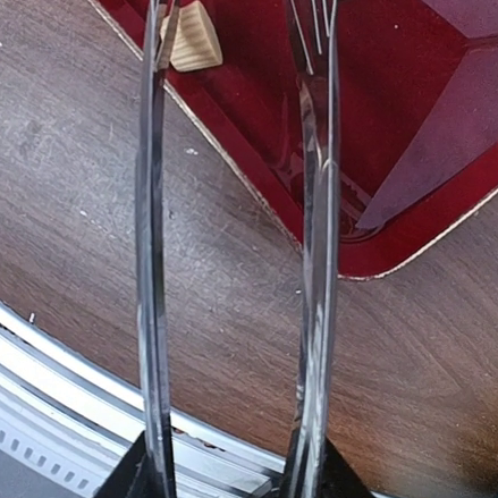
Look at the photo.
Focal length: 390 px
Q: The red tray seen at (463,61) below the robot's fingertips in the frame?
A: no
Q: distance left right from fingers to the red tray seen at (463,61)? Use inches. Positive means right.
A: +3.8
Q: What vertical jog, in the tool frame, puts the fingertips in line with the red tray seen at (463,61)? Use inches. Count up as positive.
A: +4.1
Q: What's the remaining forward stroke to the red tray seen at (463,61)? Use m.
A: 0.083
